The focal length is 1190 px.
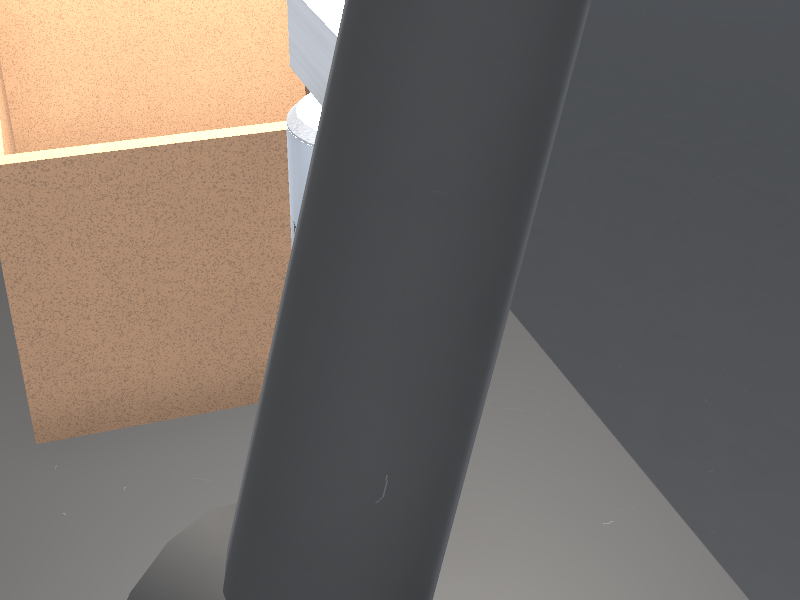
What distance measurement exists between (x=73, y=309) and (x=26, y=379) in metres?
0.05

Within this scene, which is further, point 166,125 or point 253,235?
point 166,125

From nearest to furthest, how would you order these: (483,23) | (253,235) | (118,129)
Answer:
(483,23)
(253,235)
(118,129)

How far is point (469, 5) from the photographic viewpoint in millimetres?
257

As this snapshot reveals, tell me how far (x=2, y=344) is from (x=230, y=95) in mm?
332

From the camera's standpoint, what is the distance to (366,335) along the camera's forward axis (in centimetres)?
27.6

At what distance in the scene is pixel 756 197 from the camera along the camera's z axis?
297.7 centimetres

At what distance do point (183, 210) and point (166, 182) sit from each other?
0.061 feet

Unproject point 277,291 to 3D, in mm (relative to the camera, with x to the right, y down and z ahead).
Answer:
(-68, -5, 661)

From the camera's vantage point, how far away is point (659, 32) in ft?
13.09

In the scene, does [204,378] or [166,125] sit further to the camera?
[166,125]

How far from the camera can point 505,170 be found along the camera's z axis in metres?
0.27

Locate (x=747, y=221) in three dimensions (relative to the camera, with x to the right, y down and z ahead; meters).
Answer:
(0.836, -0.189, 2.870)

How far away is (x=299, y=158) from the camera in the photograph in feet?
1.54

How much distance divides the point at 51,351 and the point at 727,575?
0.36 meters

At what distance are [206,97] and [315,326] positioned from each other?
0.74m

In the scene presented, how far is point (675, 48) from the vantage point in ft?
12.67

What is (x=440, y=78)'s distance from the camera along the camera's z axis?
261mm

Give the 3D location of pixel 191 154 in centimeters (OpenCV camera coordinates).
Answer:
(-10.5, -7.3, 60.2)

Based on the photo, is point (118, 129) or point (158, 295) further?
point (118, 129)

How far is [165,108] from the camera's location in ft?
3.20

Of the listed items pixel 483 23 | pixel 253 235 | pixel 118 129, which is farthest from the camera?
pixel 118 129

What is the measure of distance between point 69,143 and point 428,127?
75.9cm
